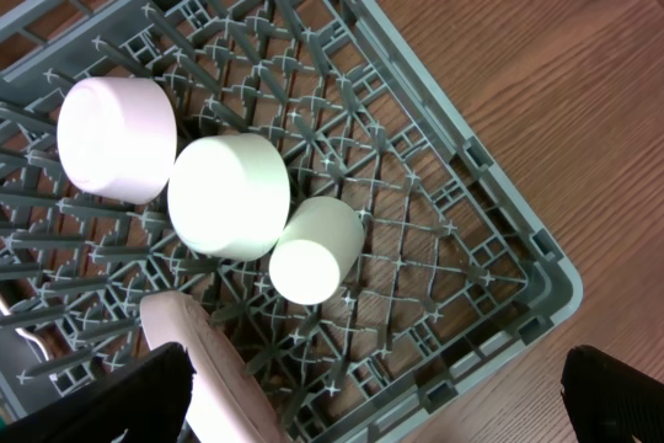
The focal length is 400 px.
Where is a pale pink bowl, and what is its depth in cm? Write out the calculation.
Location: (116, 121)
Edge pixels: (117, 78), (117, 198)
Apparent span = 198 - 78 = 120 px
True span ≈ 10.3 cm
Depth = focal length * true span / apparent span = 400 * 10.3 / 120 = 34.3 cm
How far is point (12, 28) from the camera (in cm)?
35.1
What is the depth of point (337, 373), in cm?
40.2
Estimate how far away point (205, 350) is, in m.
0.252
